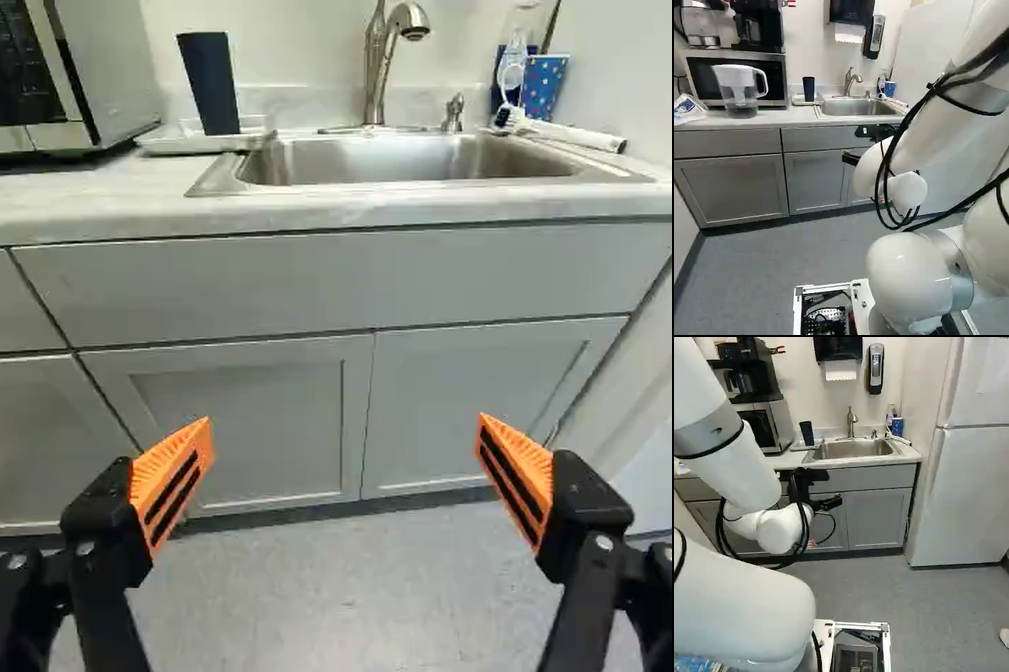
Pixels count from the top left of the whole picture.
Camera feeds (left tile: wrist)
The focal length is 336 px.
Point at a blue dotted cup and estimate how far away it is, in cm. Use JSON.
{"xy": [544, 88], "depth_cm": 74.1}
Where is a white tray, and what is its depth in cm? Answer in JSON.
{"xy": [175, 141], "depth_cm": 56.8}
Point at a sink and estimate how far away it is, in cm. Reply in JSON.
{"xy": [386, 163], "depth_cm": 77.3}
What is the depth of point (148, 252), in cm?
40.8
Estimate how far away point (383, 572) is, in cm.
81.5
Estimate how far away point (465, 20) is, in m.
0.746
